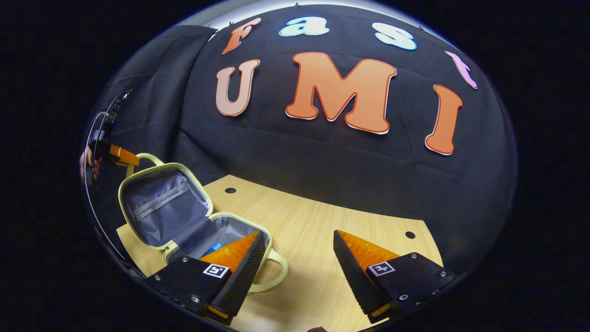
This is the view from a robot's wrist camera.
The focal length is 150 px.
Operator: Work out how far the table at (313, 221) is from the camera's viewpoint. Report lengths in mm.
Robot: 517 millimeters.
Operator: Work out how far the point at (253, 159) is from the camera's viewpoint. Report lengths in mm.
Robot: 642 millimeters.
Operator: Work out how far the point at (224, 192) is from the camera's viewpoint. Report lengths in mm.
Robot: 609 millimeters.
